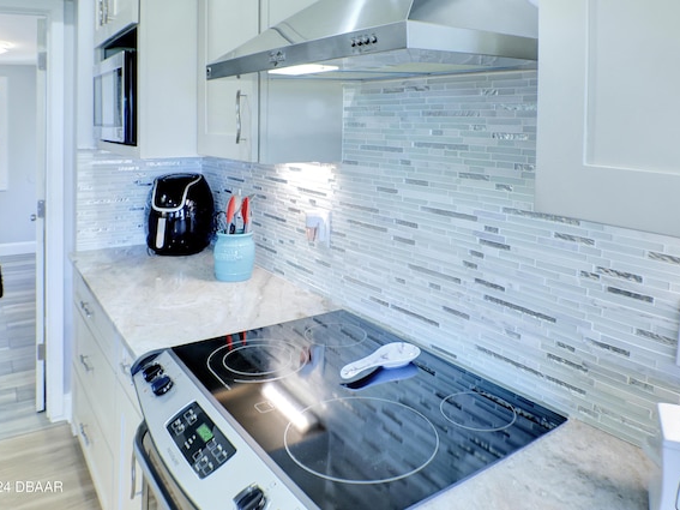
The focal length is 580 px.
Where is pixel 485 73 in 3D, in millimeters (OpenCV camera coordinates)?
(309, -385, 1225)

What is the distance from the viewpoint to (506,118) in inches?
47.1

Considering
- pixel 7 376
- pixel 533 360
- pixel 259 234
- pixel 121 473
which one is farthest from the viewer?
pixel 7 376

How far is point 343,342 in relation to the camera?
5.06ft

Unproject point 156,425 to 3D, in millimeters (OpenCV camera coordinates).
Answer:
(-392, 364, 1244)

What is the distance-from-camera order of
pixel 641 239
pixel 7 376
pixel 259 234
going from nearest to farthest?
1. pixel 641 239
2. pixel 259 234
3. pixel 7 376

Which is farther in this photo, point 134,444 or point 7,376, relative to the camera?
point 7,376

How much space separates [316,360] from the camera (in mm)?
1424

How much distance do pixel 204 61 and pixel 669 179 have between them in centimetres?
161

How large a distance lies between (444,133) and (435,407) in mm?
626

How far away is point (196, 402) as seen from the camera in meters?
1.22

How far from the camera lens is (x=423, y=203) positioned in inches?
57.0

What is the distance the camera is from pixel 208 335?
1587 millimetres

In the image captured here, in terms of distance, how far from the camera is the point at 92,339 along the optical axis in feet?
7.01

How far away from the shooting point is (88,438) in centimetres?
233

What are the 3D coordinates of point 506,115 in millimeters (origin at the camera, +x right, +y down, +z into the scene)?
(347, -289, 1196)

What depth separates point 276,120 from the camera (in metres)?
1.58

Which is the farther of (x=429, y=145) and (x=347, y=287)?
(x=347, y=287)

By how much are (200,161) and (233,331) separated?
1378 mm

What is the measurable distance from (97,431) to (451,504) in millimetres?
1626

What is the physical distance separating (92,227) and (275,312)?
4.11 feet

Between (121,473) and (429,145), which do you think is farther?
(121,473)

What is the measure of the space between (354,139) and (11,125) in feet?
20.5
